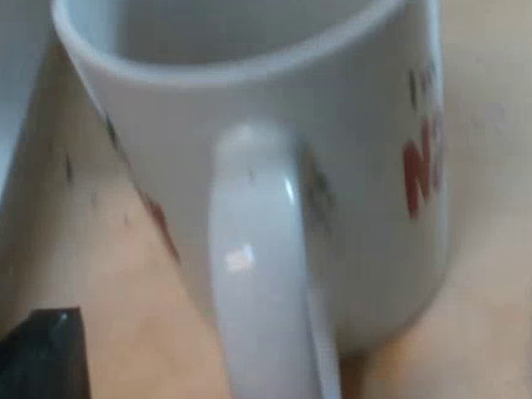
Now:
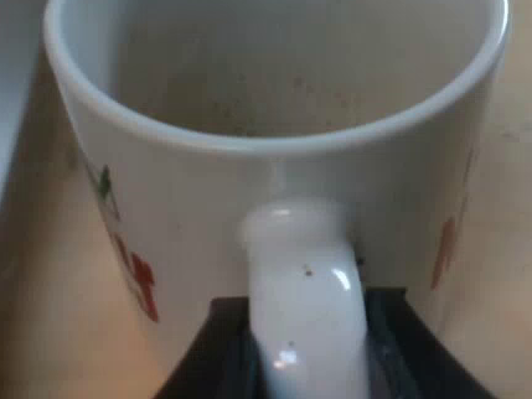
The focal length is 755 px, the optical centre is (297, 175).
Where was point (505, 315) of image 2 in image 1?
[473, 283]
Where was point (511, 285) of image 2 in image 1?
[479, 255]
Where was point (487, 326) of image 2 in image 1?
[456, 293]
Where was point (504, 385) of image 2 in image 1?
[470, 346]
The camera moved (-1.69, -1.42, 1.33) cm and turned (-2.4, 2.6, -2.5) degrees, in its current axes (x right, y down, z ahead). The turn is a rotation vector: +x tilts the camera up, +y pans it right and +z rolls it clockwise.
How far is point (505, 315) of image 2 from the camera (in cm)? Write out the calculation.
Match in image 1: (473, 283)
Lens distortion: small
With the camera's turn undone = (473, 283) rotated by (2.4, -2.6, 2.5) degrees = (432, 257)
Parallax in x = 432 − 505 = -73 px
Pixels from centre = 432 − 297 = 135 px
Depth = (focal length × move right − pixels from centre × move ahead) / parallax = (755 × (-1.69) − 135 × 1.33) / (-73) = (-1275.95 − 179.55) / (-73) = -1455.5 / (-73) = 19.9 cm
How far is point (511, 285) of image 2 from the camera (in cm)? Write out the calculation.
Match in image 1: (479, 255)
Lens distortion: small
With the camera's turn undone = (479, 255) rotated by (2.4, -2.6, 2.5) degrees = (440, 230)
Parallax in x = 440 − 511 = -71 px
Pixels from centre = 440 − 297 = 143 px
Depth = (focal length × move right − pixels from centre × move ahead) / parallax = (755 × (-1.69) − 143 × 1.33) / (-71) = (-1275.95 − 190.19) / (-71) = -1466.14 / (-71) = 20.6 cm
